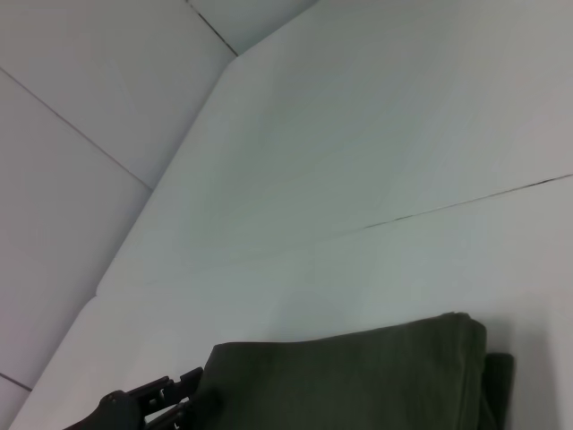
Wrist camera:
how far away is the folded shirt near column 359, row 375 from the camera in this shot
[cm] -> 33.1 cm
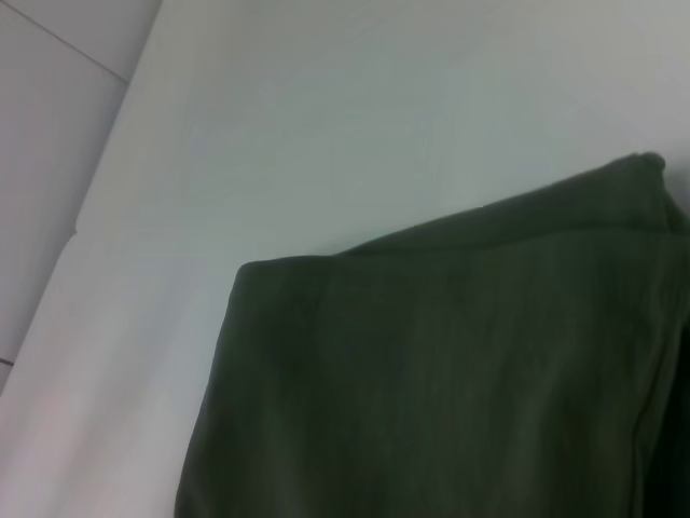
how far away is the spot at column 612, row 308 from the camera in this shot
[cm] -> 20.4 cm
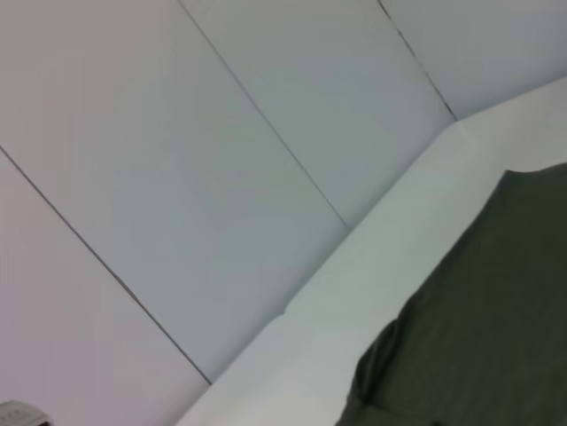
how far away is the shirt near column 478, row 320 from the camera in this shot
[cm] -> 52.5 cm
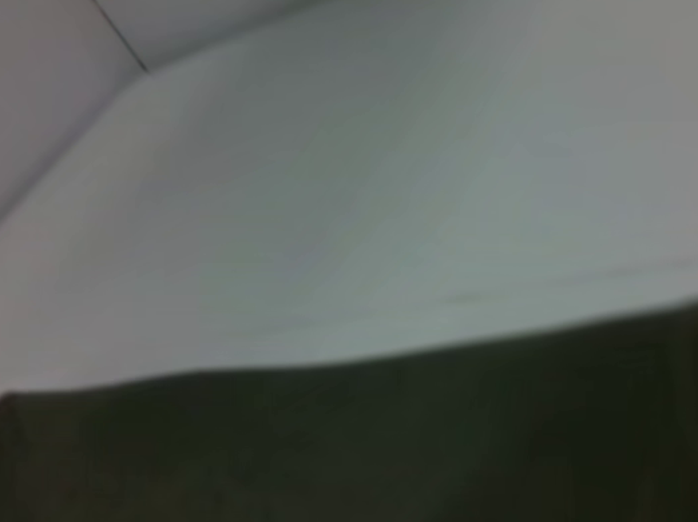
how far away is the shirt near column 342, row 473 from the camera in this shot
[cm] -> 38.4 cm
